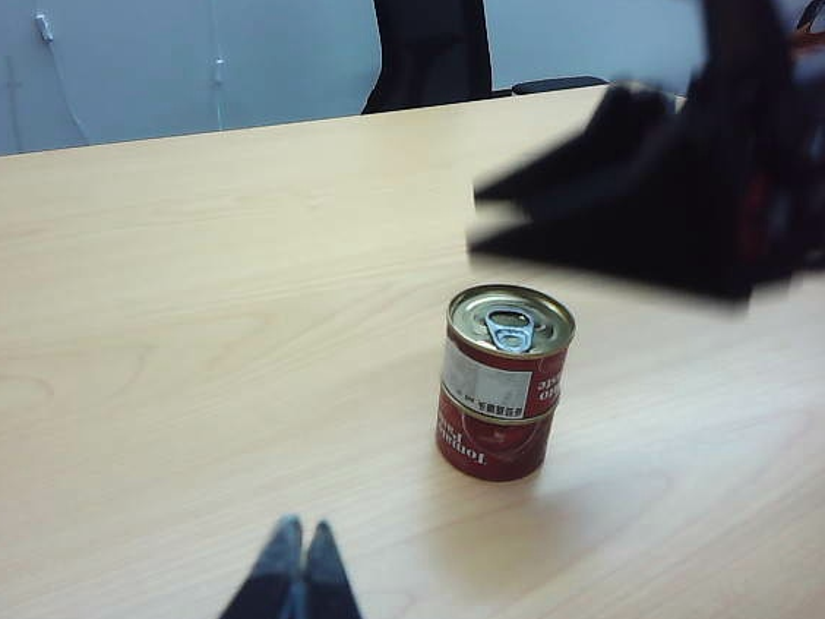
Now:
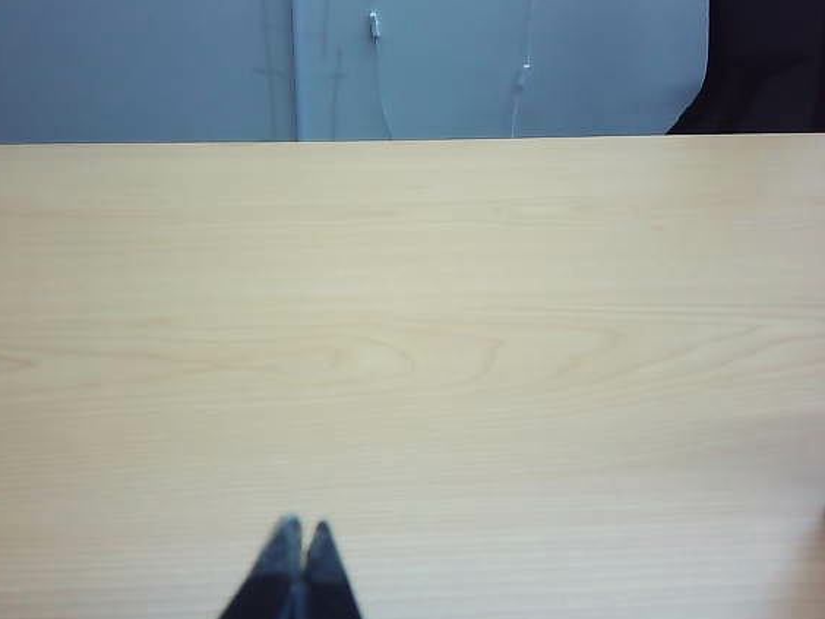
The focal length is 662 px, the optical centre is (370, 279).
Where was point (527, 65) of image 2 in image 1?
[220, 60]
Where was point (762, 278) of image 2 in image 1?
[398, 239]
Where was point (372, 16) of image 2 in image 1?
[39, 18]
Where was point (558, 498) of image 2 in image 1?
[199, 490]
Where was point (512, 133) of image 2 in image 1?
[220, 130]
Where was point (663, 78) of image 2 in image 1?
[349, 65]
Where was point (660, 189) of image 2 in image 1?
[317, 170]
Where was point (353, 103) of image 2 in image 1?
[36, 113]
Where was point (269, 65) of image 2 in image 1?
out of view
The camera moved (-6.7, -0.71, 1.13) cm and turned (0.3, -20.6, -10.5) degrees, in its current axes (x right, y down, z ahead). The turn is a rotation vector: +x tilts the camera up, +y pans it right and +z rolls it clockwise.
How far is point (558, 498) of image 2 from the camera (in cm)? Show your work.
In image 1: (199, 490)
Lens distortion: small
Corrected for the turn = (199, 490) rotated by (-0.3, 20.6, 10.5) degrees = (405, 474)
Parallax in x = 405 - 558 = -153 px
Pixels from centre = 405 - 370 = 35 px
Depth = (focal length × move right - pixels from centre × move ahead) / parallax = (662 × (-6.7) - 35 × 1.13) / (-153) = (-4435.4 - 39.55) / (-153) = -4474.95 / (-153) = 29.2 cm
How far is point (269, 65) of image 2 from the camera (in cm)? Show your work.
In image 1: out of view, so can't triangulate
Depth ≈ 194.5 cm
